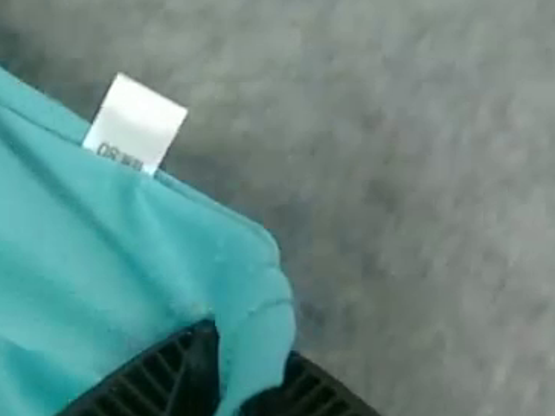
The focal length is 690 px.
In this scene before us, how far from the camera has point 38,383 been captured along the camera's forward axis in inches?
5.74

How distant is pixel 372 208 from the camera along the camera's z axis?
0.771 feet

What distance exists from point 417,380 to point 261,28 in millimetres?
129

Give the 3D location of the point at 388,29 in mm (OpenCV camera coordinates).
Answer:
(39, -64, 248)

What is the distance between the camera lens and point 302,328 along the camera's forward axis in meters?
0.218

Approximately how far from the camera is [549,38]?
11.04 inches

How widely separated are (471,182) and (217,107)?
0.101 meters

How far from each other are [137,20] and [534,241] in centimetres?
16.5

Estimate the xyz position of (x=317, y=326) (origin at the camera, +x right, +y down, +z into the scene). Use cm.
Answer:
(1.3, 3.8, 22.0)

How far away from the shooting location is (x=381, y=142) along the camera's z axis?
0.788 feet

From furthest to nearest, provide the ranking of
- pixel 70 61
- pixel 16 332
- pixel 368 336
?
pixel 368 336 → pixel 70 61 → pixel 16 332

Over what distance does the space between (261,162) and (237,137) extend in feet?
0.036

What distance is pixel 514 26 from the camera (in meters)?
0.274

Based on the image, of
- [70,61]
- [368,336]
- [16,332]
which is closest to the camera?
[16,332]

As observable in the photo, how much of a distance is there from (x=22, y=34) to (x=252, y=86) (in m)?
0.070

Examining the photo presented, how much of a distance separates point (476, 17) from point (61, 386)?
20.4 centimetres

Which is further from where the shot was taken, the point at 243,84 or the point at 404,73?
the point at 404,73

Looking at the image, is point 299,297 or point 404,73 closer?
point 299,297

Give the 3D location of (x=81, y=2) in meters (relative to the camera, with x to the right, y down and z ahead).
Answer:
(-0.057, -0.060, 0.202)

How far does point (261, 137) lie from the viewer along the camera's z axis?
8.71 inches

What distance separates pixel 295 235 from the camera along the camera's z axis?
0.221 m

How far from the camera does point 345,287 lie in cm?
22.7
